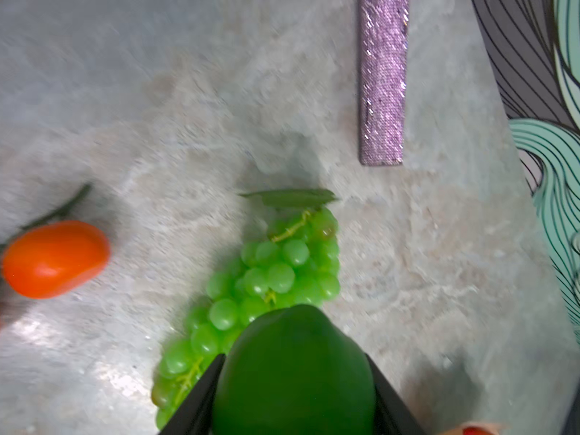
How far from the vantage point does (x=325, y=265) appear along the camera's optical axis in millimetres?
172

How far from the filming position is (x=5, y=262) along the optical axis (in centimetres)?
11.3

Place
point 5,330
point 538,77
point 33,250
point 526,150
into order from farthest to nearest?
point 526,150, point 538,77, point 5,330, point 33,250

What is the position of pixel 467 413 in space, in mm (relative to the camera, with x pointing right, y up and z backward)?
(282, -290, -382)

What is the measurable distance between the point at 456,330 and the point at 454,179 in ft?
0.666

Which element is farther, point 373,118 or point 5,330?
point 373,118

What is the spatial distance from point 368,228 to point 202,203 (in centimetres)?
16.9

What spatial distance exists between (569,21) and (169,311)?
51.2 centimetres

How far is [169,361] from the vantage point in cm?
15.5

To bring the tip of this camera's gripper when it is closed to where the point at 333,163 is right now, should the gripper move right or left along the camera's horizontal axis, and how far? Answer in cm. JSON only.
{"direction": "right", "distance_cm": 4.3}

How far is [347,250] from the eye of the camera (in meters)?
0.249

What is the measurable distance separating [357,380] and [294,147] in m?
0.178

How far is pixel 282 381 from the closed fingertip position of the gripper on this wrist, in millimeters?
34

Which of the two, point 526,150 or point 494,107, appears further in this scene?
point 526,150

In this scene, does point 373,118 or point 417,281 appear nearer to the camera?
point 373,118

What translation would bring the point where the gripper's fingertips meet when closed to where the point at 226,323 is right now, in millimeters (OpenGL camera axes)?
(-38, -9, -58)

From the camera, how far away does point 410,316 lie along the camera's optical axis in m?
0.301

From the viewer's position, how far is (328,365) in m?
0.065

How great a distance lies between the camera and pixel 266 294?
157 mm

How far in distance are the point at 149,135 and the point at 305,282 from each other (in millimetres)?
138

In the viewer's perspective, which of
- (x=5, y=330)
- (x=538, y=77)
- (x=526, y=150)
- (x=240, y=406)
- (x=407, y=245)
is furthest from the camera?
(x=526, y=150)

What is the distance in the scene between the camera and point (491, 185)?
0.363 metres

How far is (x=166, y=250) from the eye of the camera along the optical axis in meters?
0.173

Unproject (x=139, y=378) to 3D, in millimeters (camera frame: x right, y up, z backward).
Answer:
(-107, -108, -170)

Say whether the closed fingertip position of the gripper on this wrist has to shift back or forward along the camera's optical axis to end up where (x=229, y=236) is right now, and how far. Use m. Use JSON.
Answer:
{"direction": "forward", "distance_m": 0.100}

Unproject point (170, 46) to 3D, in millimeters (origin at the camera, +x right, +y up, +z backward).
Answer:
(-81, 108, -167)

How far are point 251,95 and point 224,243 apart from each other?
0.111m
